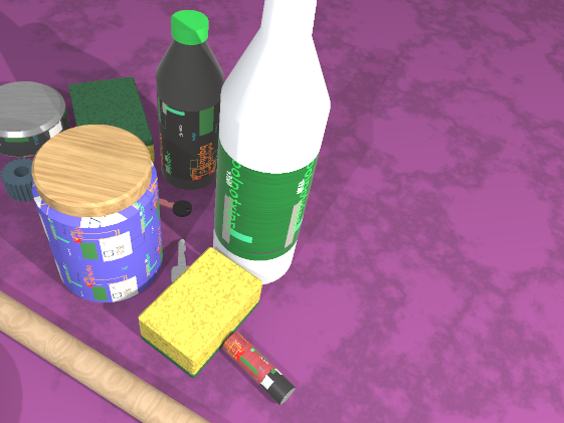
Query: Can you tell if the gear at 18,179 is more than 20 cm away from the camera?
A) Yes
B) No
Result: A) Yes
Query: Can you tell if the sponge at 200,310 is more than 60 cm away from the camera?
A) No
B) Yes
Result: A) No
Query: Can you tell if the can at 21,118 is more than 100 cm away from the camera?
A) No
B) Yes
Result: A) No
